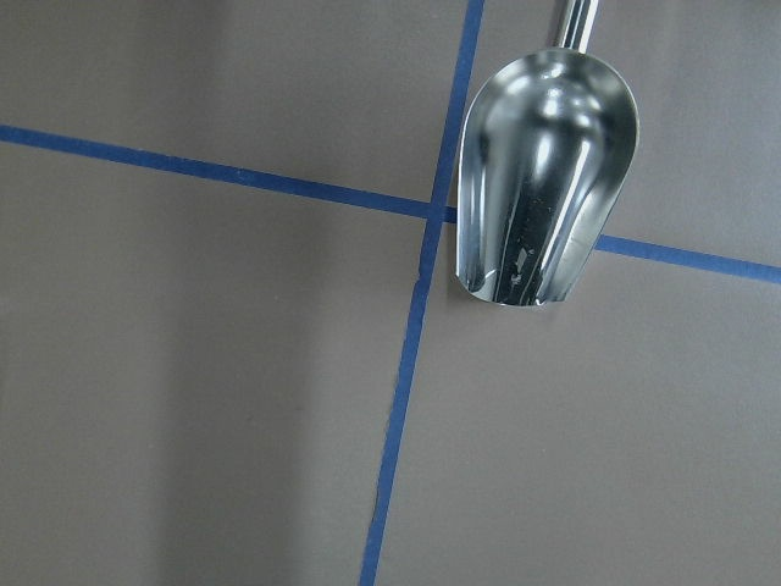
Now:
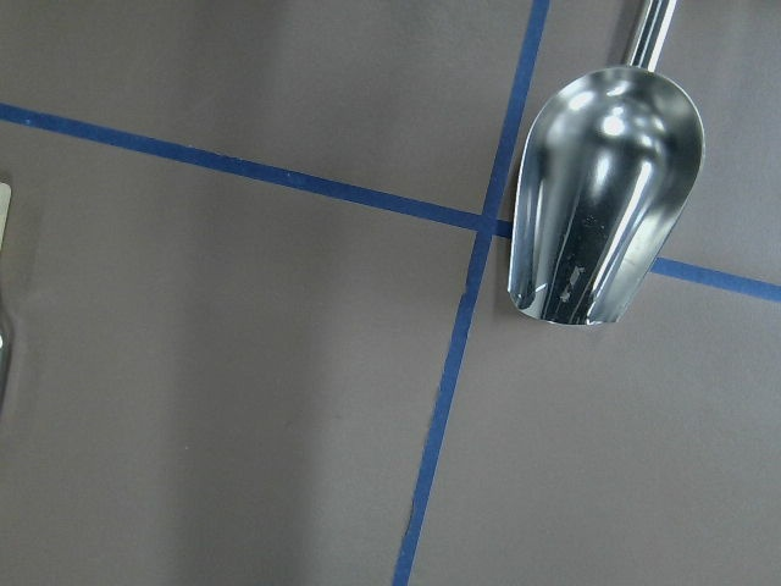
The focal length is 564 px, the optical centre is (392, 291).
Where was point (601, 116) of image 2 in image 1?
[538, 99]
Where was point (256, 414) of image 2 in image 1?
[219, 410]
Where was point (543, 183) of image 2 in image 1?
[486, 167]
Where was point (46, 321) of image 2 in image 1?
[8, 328]
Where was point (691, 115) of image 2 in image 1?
[623, 92]
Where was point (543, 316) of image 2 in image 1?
[495, 299]
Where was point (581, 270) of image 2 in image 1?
[530, 252]
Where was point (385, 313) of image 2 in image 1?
[340, 303]
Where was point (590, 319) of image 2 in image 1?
[539, 299]
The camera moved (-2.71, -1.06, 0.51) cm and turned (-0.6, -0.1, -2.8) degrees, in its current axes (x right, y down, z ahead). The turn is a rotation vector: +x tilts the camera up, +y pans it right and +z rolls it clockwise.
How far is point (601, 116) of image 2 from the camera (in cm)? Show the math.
Match in image 1: (538, 99)
Lens distortion: small
With the camera's turn undone = (538, 99) rotated by (0.6, 0.1, 2.8) degrees = (549, 100)
Disparity in x = 549 - 601 = -52 px
Pixels from centre = 549 - 392 = 157 px
Depth = (focal length × move right - pixels from centre × move ahead) / disparity = (564 × (-2.71) - 157 × 0.51) / (-52) = (-1528.44 - 80.07) / (-52) = -1608.51 / (-52) = 30.9 cm
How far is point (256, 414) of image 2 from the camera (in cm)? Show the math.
Match in image 1: (219, 410)
Lens distortion: small
With the camera's turn undone = (219, 410) rotated by (0.6, 0.1, 2.8) degrees = (215, 395)
Disparity in x = 215 - 256 = -41 px
Pixels from centre = 215 - 392 = -177 px
Depth = (focal length × move right - pixels from centre × move ahead) / disparity = (564 × (-2.71) - (-177) × 0.51) / (-41) = (-1528.44 - (-90.27)) / (-41) = -1438.17 / (-41) = 35.1 cm
